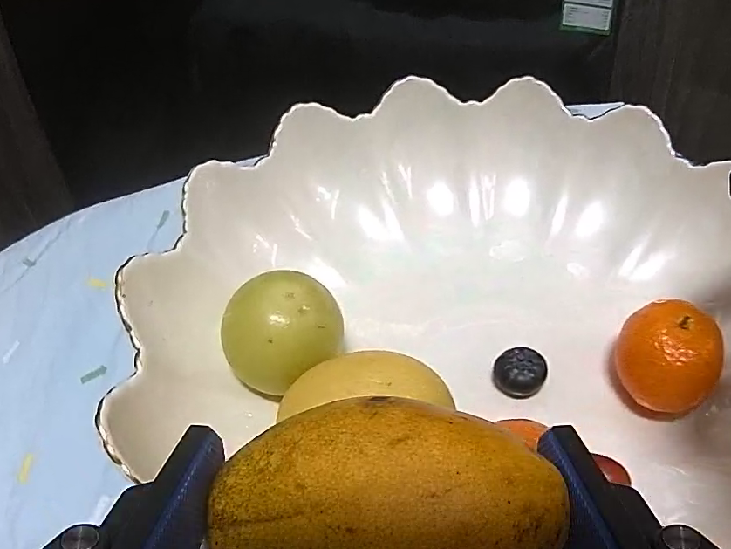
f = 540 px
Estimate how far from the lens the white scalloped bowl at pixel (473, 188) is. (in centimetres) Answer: 27.3 cm
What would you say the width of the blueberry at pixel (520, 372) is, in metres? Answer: 0.022 m
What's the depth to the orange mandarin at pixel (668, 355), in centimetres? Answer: 18.3 cm
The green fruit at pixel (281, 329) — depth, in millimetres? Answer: 189 mm
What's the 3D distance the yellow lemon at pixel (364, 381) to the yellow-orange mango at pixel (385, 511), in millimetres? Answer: 75 mm
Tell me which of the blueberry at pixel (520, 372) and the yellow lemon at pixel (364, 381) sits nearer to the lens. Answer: the yellow lemon
